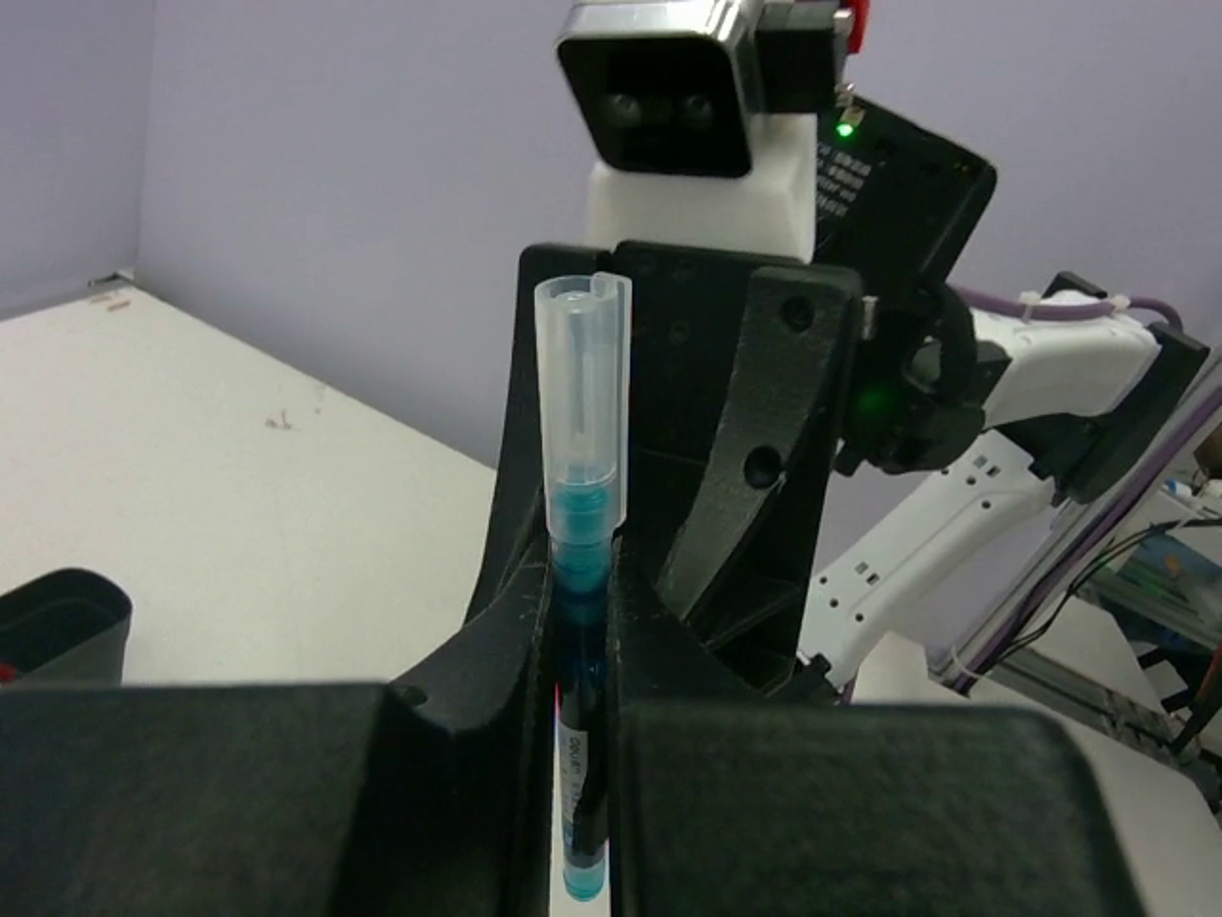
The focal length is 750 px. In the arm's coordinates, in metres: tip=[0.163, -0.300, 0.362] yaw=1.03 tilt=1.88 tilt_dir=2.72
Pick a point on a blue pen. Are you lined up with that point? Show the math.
Blue pen: pixel (583, 314)
Going straight down, the gripper lands: below the image
Offset right in the image ≈ -0.020 m
Offset up in the image ≈ -0.013 m (as if seen from straight overhead; perspective puts the point's pixel above the landing spot)
Image right, in the arm's axes = (cos(yaw), sin(yaw)) = (cos(1.03), sin(1.03)) = (0.515, 0.857)
Image up, in the arm's axes = (-sin(yaw), cos(yaw)) = (-0.857, 0.515)
Move = offset right × image right + offset up × image up = -0.020 × (0.515, 0.857) + (-0.013) × (-0.857, 0.515) = (0.001, -0.024) m
Target = tip + move = (0.163, -0.300) + (0.001, -0.024) = (0.164, -0.324) m
Length of the move = √(0.001² + (-0.024)²) = 0.024 m
Lined up (within 0.02 m)? 0.024 ≥ 0.02, so no
